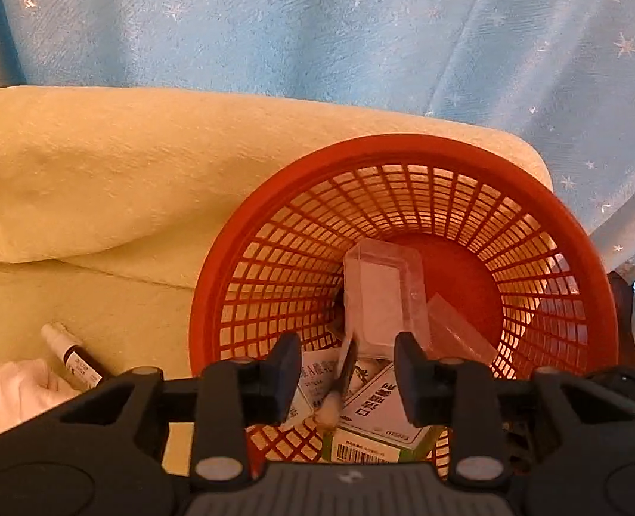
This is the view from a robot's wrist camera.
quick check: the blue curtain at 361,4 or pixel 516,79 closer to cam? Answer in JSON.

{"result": "blue curtain at 361,4"}

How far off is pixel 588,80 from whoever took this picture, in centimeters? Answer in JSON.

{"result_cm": 34.9}

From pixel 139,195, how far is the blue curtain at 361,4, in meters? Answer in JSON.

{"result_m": 0.214}

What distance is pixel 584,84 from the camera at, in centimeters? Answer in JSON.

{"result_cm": 35.4}

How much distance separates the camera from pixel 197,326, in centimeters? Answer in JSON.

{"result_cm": 21.4}

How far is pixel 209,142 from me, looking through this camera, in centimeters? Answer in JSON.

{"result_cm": 25.6}

